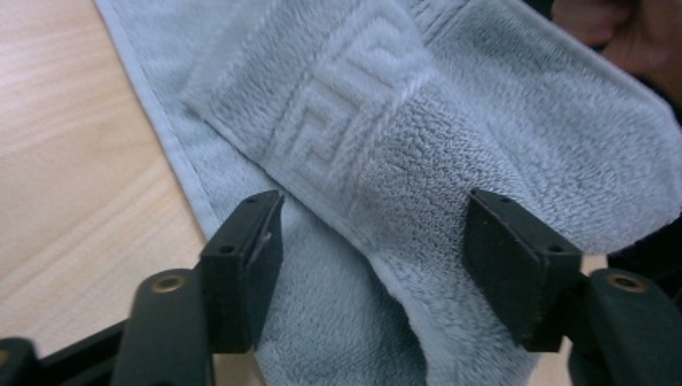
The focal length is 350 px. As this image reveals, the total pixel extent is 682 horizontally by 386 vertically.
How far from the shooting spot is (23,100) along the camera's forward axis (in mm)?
137

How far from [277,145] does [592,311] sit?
10.3 centimetres

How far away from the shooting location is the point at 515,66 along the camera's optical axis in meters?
0.131

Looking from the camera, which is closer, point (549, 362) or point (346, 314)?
point (346, 314)

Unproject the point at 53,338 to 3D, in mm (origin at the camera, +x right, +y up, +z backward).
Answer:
(-81, -42, -98)

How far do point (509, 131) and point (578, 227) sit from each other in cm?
4.0

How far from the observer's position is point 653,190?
4.41 inches

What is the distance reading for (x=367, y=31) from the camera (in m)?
0.121

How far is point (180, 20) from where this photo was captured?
0.186 meters

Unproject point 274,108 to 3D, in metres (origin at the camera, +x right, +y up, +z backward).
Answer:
(-0.024, 0.031, -0.128)

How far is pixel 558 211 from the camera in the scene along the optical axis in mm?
105

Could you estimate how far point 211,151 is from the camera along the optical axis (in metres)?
0.137

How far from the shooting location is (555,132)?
0.116 metres

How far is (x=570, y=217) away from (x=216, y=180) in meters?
0.117

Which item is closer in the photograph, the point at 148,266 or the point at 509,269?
the point at 509,269

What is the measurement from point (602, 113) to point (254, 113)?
0.118 m

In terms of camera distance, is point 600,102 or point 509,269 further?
point 600,102
